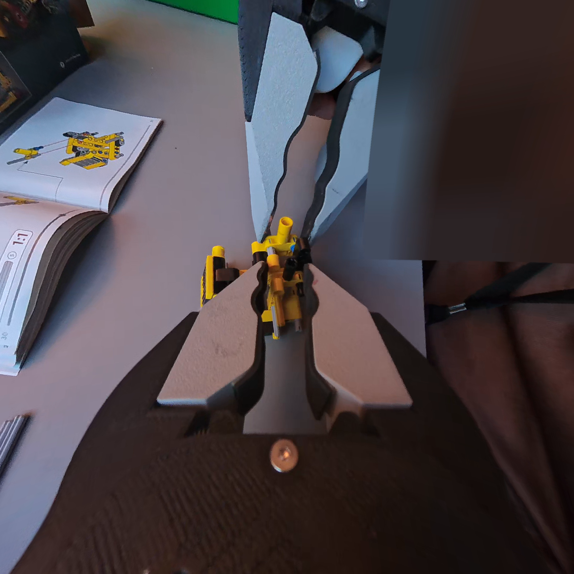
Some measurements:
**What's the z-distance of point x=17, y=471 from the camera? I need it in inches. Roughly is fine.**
5 inches

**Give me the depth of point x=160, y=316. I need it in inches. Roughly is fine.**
6 inches

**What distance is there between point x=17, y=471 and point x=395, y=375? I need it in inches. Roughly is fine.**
7 inches

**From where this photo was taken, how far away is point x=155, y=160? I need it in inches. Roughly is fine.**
9 inches

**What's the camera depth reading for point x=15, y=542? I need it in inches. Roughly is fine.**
4 inches

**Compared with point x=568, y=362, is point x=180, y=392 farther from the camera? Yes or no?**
no

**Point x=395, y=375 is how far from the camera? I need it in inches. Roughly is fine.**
3 inches

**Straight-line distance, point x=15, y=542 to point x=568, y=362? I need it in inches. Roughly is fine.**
13 inches

